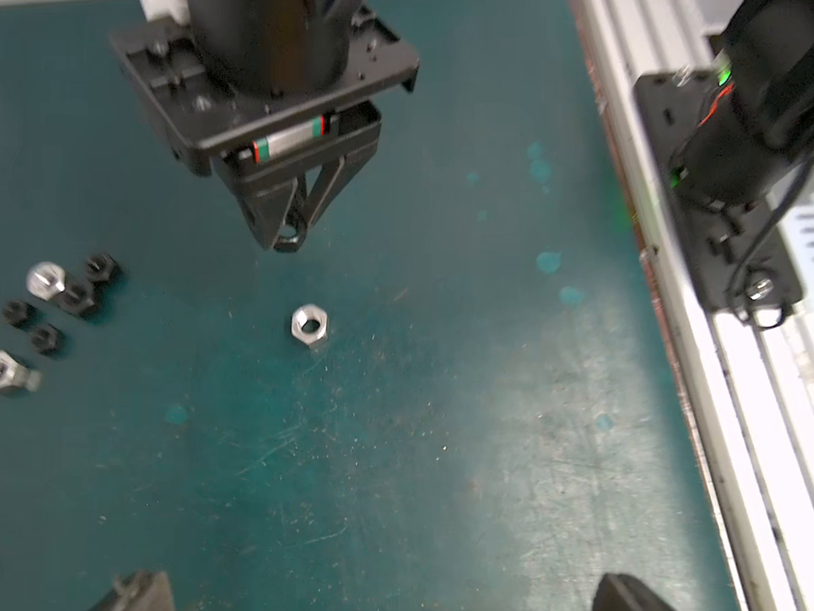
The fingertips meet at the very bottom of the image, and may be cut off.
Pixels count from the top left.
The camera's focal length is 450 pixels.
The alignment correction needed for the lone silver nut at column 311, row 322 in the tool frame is 0.049 metres to the left and 0.041 metres down.
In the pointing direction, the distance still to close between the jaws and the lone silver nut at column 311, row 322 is 0.223 metres.
